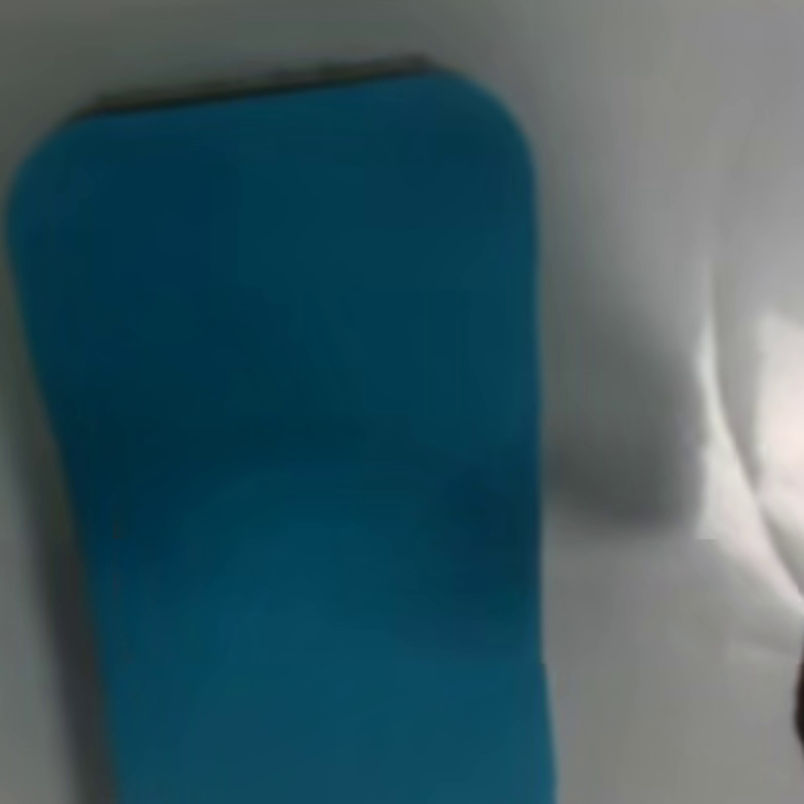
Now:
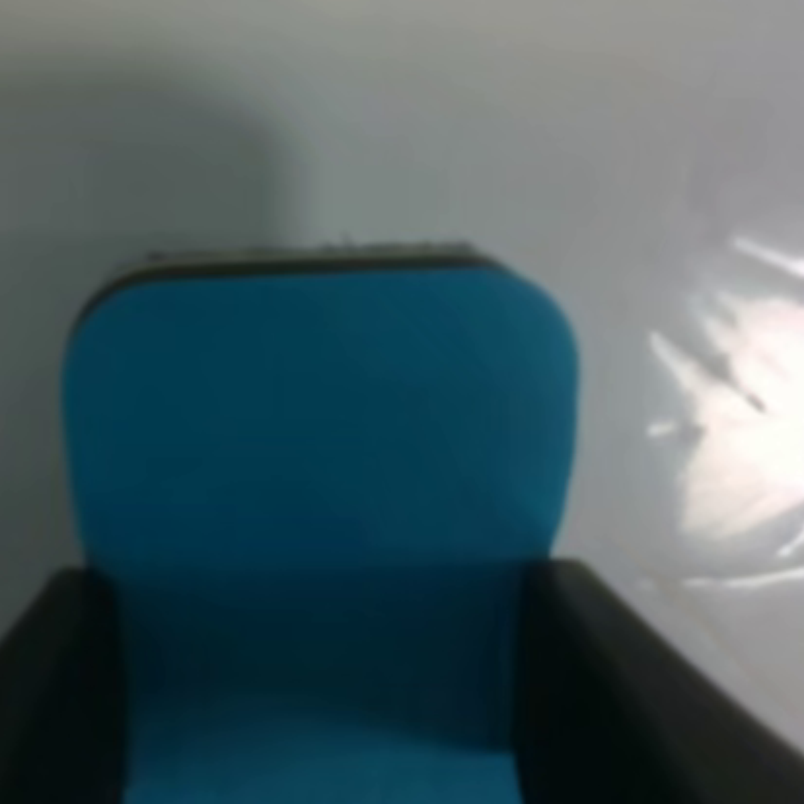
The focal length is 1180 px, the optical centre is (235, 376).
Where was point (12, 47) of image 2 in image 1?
out of view
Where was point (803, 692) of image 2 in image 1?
out of view
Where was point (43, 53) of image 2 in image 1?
out of view
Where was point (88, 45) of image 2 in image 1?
out of view
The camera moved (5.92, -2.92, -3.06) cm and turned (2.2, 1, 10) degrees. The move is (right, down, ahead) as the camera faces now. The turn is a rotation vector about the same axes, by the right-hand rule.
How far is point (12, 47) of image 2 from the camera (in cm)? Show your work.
Same point in image 1: out of view, so can't triangulate
Depth ≈ 14.4 cm
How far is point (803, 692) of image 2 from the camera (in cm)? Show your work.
Same point in image 1: out of view, so can't triangulate
Depth ≈ 16.7 cm
